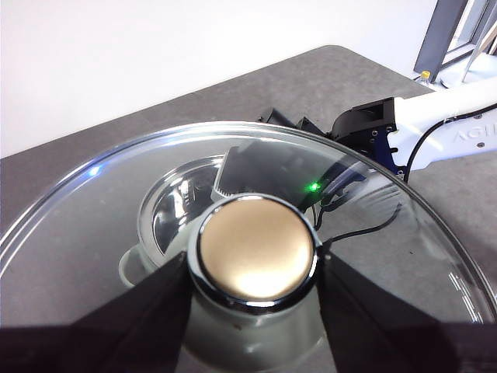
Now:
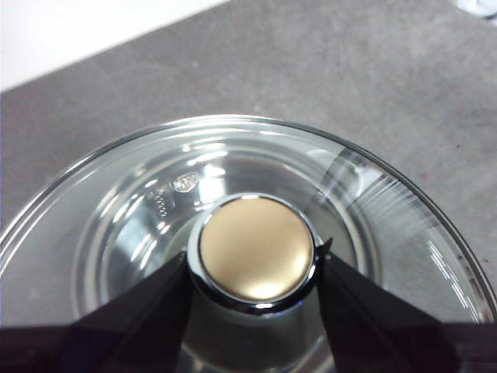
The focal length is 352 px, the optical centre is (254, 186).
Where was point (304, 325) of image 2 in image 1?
moved
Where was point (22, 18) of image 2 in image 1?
[98, 83]
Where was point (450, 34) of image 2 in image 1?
hidden
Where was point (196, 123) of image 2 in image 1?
[214, 128]
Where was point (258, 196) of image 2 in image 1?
moved
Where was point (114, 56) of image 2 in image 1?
[156, 111]
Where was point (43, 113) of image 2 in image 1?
[105, 146]
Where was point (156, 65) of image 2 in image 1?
[185, 118]
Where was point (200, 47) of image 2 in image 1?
[218, 106]
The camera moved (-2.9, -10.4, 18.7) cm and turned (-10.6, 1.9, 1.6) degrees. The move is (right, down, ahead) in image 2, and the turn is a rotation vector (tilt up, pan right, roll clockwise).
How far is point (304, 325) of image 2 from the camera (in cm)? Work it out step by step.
Match in image 1: it moved, so can't triangulate
Estimated depth: about 12.3 cm
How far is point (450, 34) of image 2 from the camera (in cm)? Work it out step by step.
Match in image 1: hidden, so can't triangulate
Estimated depth: about 71.0 cm
